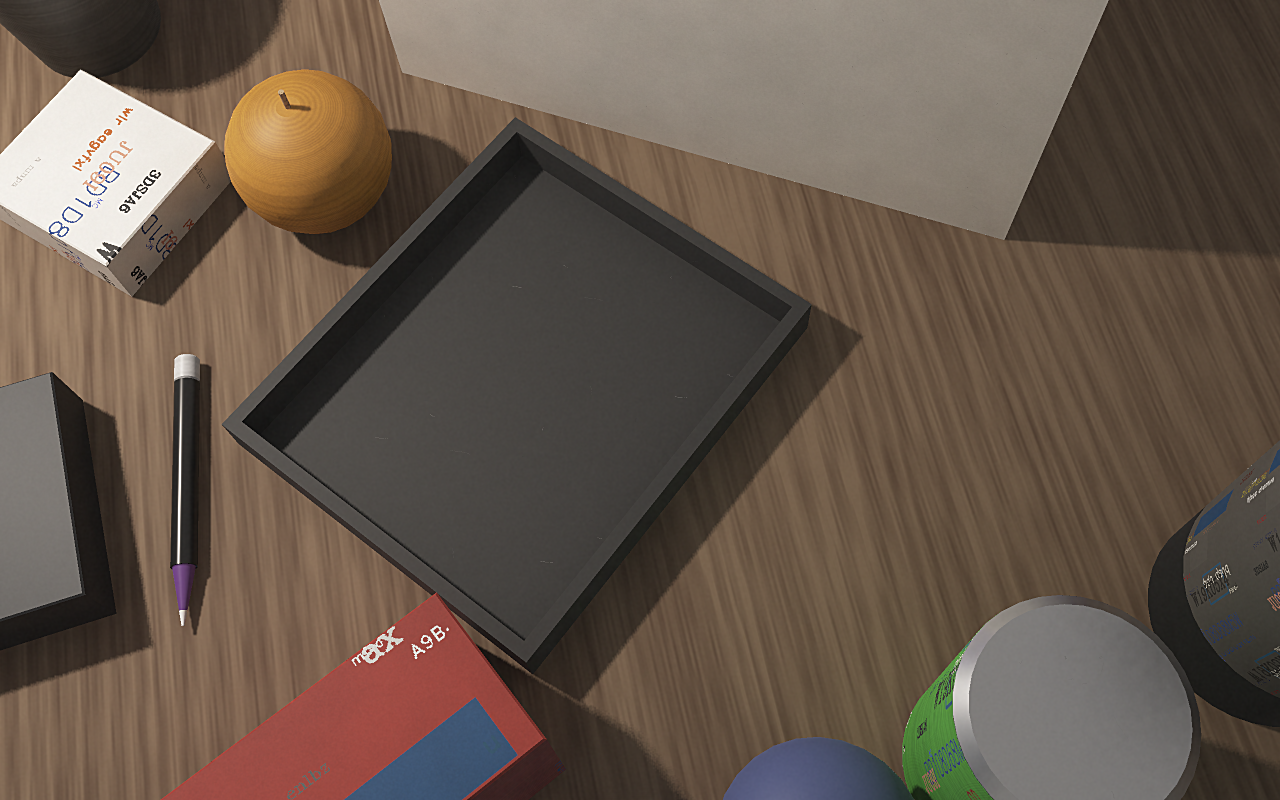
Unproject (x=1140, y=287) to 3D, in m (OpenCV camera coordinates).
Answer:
(0.222, -0.050, 0.562)

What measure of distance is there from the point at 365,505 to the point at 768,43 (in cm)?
25.2

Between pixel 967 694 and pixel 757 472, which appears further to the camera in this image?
pixel 757 472

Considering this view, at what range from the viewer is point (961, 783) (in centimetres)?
39.7

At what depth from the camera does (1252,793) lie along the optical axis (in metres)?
0.475

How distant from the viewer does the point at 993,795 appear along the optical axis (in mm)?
376

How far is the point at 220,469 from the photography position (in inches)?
21.37

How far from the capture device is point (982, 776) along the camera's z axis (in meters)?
0.378

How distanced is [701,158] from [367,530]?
0.234 m

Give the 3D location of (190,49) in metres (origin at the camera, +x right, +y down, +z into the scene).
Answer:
(-0.225, -0.176, 0.635)

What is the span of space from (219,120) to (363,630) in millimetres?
269

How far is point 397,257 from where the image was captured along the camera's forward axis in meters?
0.556

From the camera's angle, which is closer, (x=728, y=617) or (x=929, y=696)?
(x=929, y=696)

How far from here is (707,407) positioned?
21.37 inches

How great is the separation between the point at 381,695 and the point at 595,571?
0.336 ft

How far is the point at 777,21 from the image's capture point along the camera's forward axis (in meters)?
0.498

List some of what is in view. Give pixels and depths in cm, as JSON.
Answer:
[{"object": "tray", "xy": [521, 387], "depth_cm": 55.0}, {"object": "box", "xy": [108, 181], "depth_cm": 57.0}]

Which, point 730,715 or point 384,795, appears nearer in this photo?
point 384,795
